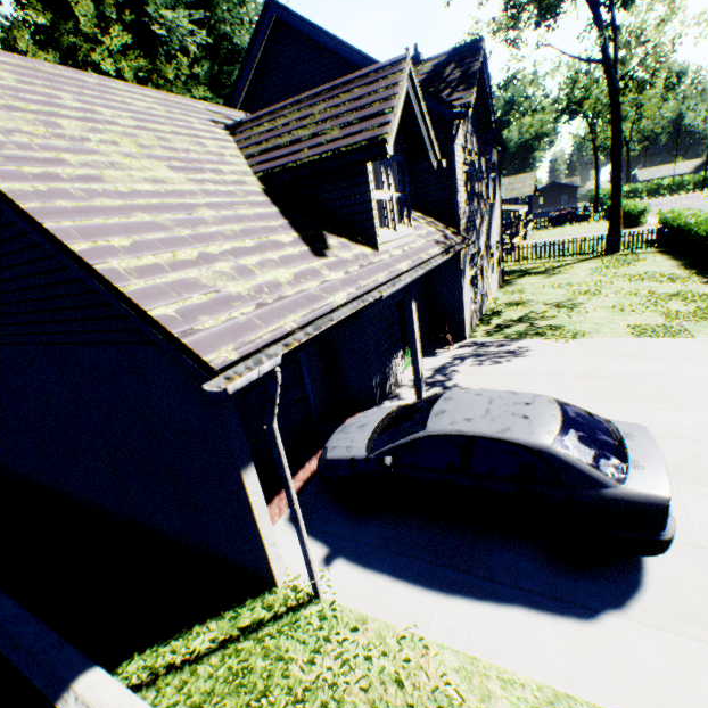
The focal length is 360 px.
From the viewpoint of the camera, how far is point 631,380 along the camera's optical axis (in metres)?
8.40

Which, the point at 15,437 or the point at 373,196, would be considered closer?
the point at 373,196

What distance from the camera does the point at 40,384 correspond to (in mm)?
6000

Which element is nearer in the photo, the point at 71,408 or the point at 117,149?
the point at 117,149

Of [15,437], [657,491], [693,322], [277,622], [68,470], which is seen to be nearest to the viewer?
[657,491]

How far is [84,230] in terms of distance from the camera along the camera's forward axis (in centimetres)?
357

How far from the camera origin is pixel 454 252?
930 cm

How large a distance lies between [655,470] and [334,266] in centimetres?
482

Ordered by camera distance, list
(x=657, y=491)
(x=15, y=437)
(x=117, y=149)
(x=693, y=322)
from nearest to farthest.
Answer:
1. (x=657, y=491)
2. (x=117, y=149)
3. (x=15, y=437)
4. (x=693, y=322)

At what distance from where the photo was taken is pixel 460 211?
1175 cm

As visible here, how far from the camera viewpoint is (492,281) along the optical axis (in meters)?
17.9

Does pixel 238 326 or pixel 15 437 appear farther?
pixel 15 437

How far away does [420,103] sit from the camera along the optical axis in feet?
23.1

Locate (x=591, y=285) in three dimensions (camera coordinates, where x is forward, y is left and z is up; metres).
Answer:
(17.14, -11.17, 3.23)

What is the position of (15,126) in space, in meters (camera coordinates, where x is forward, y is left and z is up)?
(4.43, 4.08, 2.74)

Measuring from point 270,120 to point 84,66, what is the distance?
33352mm

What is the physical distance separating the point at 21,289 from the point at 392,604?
6.49 meters

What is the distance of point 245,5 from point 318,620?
47.5 metres

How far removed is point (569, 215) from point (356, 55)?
4808 cm

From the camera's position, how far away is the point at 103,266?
130 inches

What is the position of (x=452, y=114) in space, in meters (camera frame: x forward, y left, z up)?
(10.21, -2.74, 6.67)

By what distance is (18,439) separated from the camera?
757 centimetres

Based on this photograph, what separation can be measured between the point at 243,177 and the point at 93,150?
233cm
